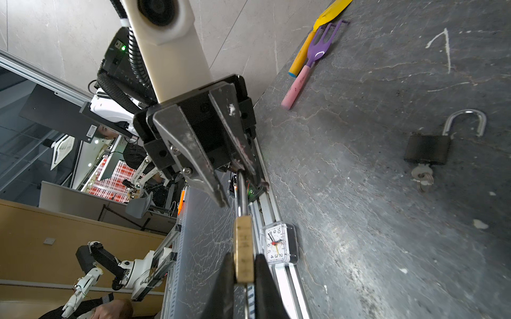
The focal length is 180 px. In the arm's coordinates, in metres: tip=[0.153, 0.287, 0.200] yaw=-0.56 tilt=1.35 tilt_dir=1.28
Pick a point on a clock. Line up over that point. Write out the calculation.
Clock: at (279, 243)
Where the gripper would land: (384, 297)
Error right in the picture ≈ -0.112 m
Error up in the picture ≈ 0.079 m
Picture right, in the arm's axes = (cos(yaw), sin(yaw)) = (cos(-0.56), sin(-0.56)) = (0.847, -0.531)
Picture up, in the arm's axes = (-sin(yaw), cos(yaw)) = (0.531, 0.847)
Move = error right * picture right + error up * picture up = -0.112 * (0.847, -0.531) + 0.079 * (0.531, 0.847) = (-0.053, 0.126) m
New position = tip + move = (0.153, 0.287) + (-0.053, 0.126) = (0.100, 0.413) m
Distance to move = sqrt((-0.053)^2 + 0.126^2) = 0.137 m
Lined up already (within 0.02 m)? 0.137 >= 0.02, so no
